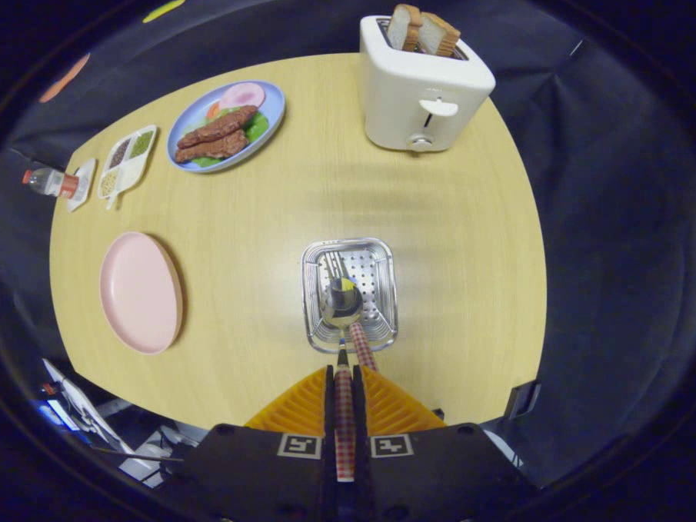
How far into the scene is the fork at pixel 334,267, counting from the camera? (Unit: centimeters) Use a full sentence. From the viewpoint of this photo, the fork at pixel 334,267 is 29.3 cm away.
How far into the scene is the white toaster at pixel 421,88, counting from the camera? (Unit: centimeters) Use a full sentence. From the viewpoint of this photo, the white toaster at pixel 421,88 is 16.8 cm away.
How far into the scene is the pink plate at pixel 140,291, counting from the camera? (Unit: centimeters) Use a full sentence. From the viewpoint of this photo, the pink plate at pixel 140,291 is 29.7 cm away.
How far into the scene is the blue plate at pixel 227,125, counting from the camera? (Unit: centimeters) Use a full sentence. From the viewpoint of this photo, the blue plate at pixel 227,125 is 27.3 cm away.
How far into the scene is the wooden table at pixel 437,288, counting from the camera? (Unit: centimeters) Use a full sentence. From the viewpoint of this photo, the wooden table at pixel 437,288 is 29.4 cm away.
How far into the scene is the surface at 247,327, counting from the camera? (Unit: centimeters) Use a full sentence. From the viewpoint of this photo, the surface at 247,327 is 29.7 cm away.
